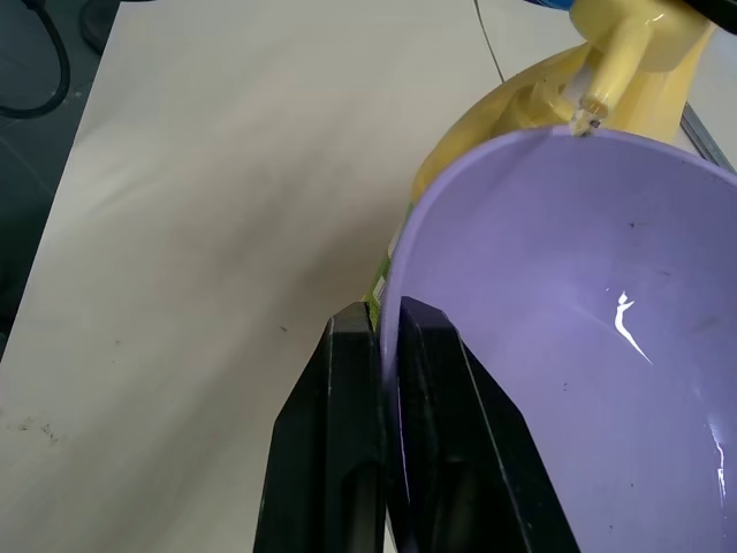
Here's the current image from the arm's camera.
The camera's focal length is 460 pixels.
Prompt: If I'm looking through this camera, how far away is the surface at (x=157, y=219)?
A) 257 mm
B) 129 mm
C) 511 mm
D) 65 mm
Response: A

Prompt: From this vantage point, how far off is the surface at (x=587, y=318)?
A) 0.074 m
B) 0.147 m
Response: B

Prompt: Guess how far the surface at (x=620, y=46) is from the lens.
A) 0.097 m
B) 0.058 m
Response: A

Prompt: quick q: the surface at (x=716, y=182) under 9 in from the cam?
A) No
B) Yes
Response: B

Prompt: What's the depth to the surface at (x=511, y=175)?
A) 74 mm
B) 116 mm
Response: B

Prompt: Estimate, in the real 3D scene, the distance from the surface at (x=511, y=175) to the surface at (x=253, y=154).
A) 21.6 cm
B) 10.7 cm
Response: A

